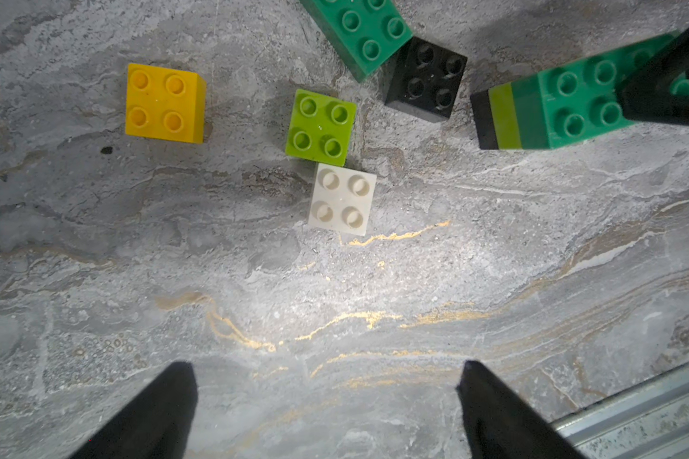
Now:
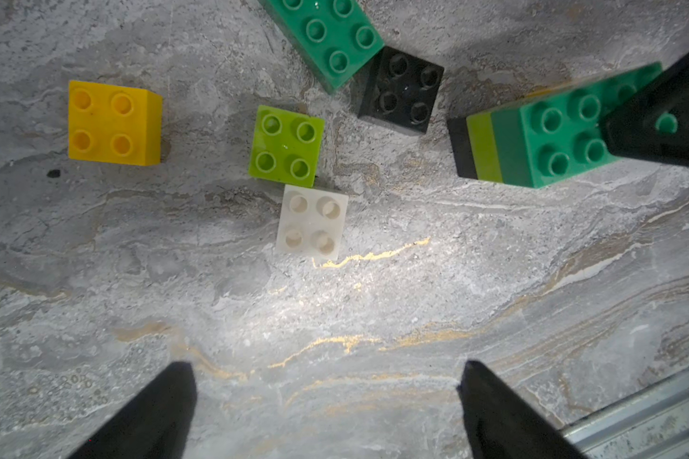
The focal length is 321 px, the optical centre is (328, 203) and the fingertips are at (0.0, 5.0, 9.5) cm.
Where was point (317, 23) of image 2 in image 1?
[352, 14]
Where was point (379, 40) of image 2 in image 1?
[408, 31]
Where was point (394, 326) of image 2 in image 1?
[415, 304]
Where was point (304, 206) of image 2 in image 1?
[336, 183]
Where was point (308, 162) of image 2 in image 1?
[341, 142]
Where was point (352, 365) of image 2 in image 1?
[374, 340]
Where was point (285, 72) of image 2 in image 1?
[318, 61]
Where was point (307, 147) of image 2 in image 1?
[341, 128]
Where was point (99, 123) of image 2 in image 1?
[154, 101]
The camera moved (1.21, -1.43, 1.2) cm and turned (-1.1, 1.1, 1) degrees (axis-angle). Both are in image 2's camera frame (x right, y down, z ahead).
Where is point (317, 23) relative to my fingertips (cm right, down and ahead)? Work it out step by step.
In image 1: (352, 14)
Lens distortion: small
With the camera's turn undone = (352, 14) rotated by (1.1, -1.1, -1) degrees = (343, 5)
Shift in x = 343 - 317 = 26 px
Pixels from centre = 343 - 328 = 15 px
Depth = (focal length * move right - pixels from centre * move ahead) / shift = (321 * 1.21 - 15 * 1.2) / 26 = (388.41 - 18) / 26 = 370.41 / 26 = 14.2 cm
Right of the camera ~ -0.5 cm
Down from the camera ~ -7.4 cm
Offset = (right, down, depth) - fingertips = (-0.5, -7.4, 14.2) - (0.0, 5.0, 9.5) = (-0.5, -12.4, 4.7) cm
Is that point where the fingertips would close? no
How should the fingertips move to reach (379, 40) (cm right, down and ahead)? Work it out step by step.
In image 1: (408, 31)
Lens distortion: small
With the camera's turn undone = (408, 31) rotated by (1.1, -1.1, -1) degrees = (399, 22)
Shift in x = 399 - 379 = 20 px
Pixels from centre = 399 - 328 = 71 px
Depth = (focal length * move right - pixels from centre * move ahead) / shift = (321 * 1.21 - 71 * 1.2) / 20 = (388.41 - 85.2) / 20 = 303.21 / 20 = 15.2 cm
Right of the camera ~ 2.4 cm
Down from the camera ~ -7.2 cm
Offset = (right, down, depth) - fingertips = (2.4, -7.2, 15.2) - (0.0, 5.0, 9.5) = (2.4, -12.2, 5.7) cm
Is that point where the fingertips would close? no
